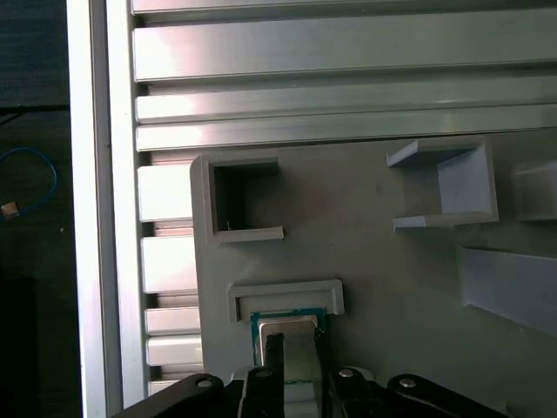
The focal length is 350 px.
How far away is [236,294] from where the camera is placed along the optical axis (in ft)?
0.571

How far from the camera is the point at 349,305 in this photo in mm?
185

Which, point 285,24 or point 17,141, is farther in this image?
point 17,141

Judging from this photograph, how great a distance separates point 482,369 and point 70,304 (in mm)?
1155

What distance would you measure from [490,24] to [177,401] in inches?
9.62

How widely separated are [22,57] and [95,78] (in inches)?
47.76

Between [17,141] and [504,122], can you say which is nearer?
[504,122]

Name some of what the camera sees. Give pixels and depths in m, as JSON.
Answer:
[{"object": "slatted metal table", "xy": [305, 52], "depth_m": 0.196}, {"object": "square holder", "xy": [211, 205], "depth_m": 0.148}, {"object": "three-sided holder", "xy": [487, 183], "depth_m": 0.148}, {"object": "grey fixture plate", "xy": [392, 288], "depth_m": 0.186}]

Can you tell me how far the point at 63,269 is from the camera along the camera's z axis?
1050 millimetres

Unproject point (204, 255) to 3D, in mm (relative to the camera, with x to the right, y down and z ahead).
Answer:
(-40, 23, 185)

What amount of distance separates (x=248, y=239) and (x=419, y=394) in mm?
84

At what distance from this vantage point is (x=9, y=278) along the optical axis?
1.044 meters

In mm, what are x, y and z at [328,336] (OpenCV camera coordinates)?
(27, 66, 184)

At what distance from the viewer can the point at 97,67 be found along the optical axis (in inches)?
7.75

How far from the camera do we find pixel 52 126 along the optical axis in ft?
3.530

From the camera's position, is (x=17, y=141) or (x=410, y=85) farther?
(x=17, y=141)

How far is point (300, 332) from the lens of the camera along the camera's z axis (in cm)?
16.1

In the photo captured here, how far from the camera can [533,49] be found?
0.198m
